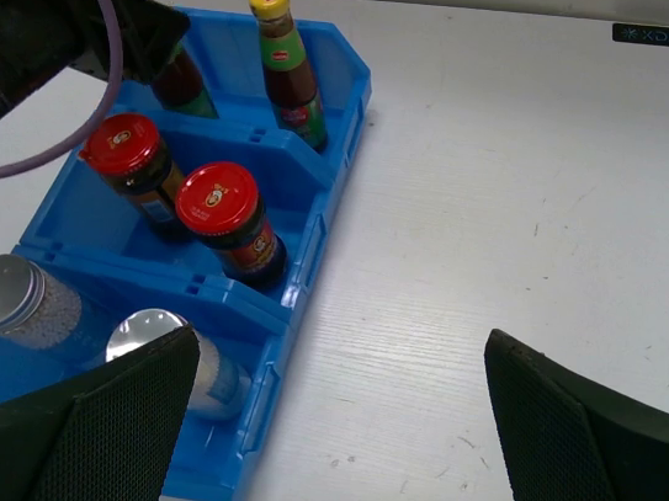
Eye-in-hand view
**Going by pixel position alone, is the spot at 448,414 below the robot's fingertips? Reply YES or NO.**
YES

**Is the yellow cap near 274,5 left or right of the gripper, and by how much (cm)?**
left 6.6 centimetres

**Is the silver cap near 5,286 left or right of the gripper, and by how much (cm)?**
left 25.1 centimetres

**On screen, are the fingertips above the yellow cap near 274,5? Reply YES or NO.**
NO

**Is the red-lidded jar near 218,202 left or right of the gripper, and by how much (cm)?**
left 10.6 centimetres

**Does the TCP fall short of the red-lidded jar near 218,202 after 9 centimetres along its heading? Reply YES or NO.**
YES

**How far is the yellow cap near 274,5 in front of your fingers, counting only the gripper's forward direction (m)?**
about 0.341 metres

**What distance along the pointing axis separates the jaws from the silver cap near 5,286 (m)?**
about 0.134 metres

